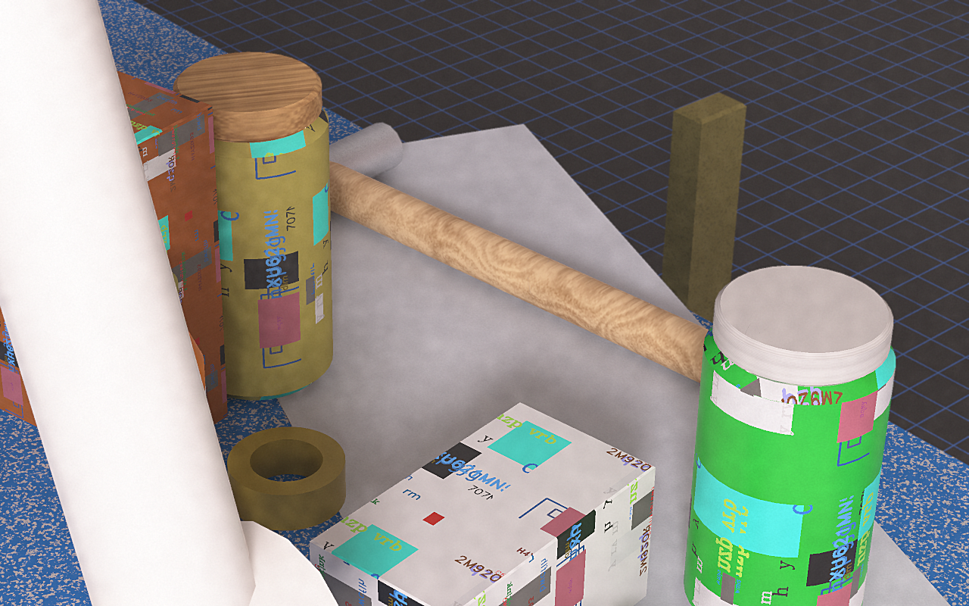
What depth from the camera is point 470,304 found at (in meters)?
1.113

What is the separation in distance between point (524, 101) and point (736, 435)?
256.3cm

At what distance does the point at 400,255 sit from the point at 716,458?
0.340 m

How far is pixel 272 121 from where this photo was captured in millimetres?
959

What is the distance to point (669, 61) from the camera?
3509 millimetres

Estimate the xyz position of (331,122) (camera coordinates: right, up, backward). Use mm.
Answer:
(-90, 106, -1288)

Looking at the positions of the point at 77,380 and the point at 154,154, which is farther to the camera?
the point at 154,154

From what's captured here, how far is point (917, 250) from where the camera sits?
300.3cm

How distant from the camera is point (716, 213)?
102.68 inches

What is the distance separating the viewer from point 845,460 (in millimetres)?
838

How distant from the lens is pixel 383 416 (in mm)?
1026

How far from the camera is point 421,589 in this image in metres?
0.810

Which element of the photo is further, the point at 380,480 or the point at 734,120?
the point at 734,120

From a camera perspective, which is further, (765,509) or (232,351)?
(232,351)

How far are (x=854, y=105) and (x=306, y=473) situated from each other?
2.519 meters

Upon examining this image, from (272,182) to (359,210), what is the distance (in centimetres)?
19.6

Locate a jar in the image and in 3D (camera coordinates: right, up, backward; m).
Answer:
[270, 218], at (-0.095, 0.038, -0.980)

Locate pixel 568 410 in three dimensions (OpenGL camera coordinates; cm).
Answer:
(3.9, -5.1, -103.2)
